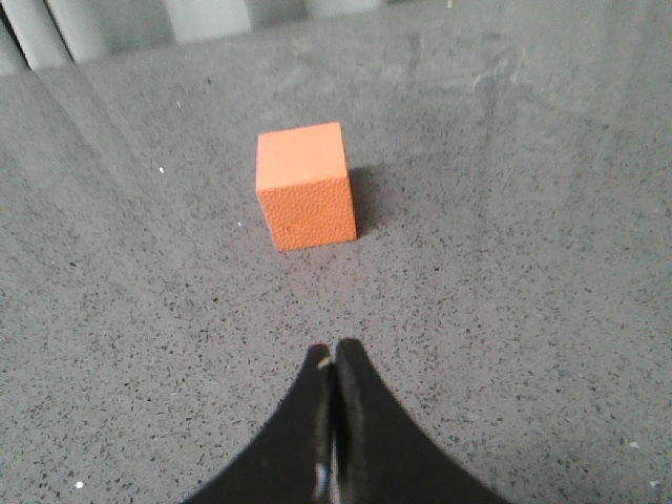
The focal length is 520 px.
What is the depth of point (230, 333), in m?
0.326
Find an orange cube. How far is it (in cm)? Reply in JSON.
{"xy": [305, 194], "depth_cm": 33.2}
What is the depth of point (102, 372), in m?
0.320
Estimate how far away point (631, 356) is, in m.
0.278
